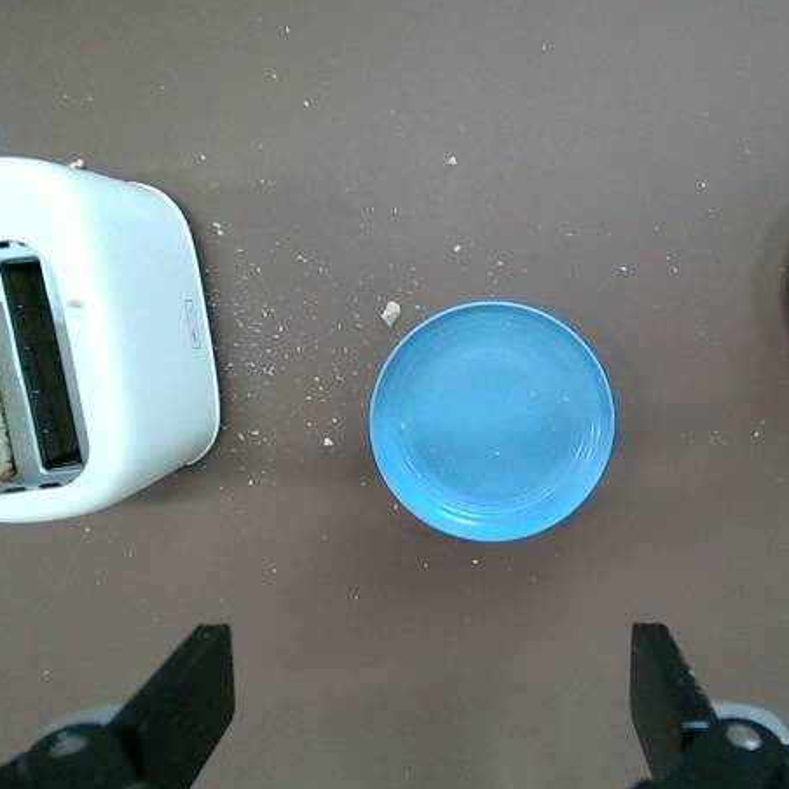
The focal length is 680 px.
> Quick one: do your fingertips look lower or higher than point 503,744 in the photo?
Higher
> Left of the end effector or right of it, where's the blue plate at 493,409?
Right
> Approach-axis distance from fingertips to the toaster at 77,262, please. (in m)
0.239 m
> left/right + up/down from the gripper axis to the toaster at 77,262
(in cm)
Left by 22.4 cm, up by 11.2 cm
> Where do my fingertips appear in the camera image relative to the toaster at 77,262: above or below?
Below
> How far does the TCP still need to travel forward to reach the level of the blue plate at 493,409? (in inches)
15.8 in
